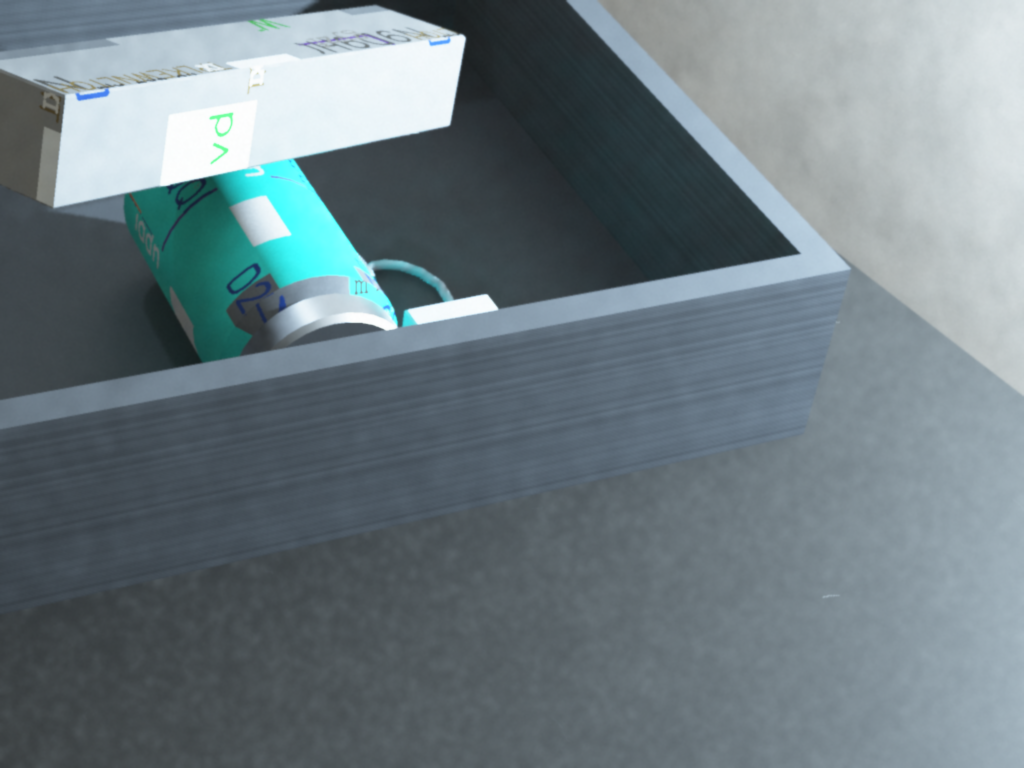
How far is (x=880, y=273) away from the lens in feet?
4.388

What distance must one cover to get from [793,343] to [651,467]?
2.62 inches

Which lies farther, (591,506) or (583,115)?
(583,115)

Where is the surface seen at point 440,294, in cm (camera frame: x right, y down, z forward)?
(-2.7, -3.4, 80.7)

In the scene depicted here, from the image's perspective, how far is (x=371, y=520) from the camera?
0.703 m

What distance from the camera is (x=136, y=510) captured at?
2.139 ft

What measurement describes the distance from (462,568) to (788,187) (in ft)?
2.420

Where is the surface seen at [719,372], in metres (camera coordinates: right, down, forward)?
(0.072, -0.004, 0.735)

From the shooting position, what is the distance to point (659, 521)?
2.393 ft

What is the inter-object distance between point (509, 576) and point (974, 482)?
18.6 centimetres

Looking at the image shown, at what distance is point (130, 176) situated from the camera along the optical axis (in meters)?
0.667

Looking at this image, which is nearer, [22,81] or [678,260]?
[22,81]

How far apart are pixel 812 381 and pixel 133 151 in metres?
0.257

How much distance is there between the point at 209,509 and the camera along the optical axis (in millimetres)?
666

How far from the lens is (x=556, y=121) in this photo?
0.883m

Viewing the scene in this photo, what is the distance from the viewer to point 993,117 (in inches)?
48.20

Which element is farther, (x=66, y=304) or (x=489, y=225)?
(x=489, y=225)
